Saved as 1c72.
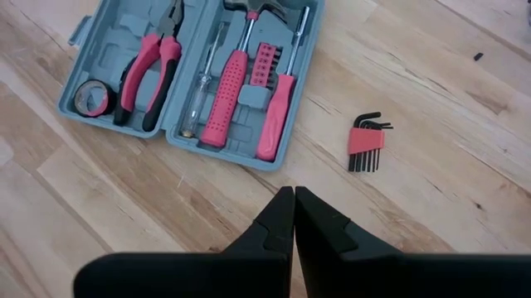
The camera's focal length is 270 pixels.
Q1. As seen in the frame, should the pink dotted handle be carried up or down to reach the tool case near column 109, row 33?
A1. Up.

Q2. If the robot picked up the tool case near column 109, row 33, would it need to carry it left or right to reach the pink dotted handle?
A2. Right.

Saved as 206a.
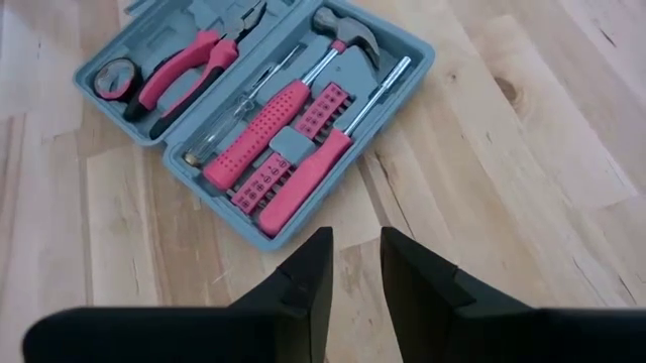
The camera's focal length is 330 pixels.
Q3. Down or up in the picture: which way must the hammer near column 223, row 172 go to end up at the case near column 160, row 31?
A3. Up.

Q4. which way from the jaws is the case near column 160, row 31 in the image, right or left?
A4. Left.

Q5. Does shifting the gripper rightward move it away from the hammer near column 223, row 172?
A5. Yes.

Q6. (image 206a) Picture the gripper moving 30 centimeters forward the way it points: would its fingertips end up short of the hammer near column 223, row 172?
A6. No.

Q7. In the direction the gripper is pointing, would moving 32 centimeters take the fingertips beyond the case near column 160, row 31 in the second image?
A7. Yes.

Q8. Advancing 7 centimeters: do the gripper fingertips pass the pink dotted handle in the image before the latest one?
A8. No.

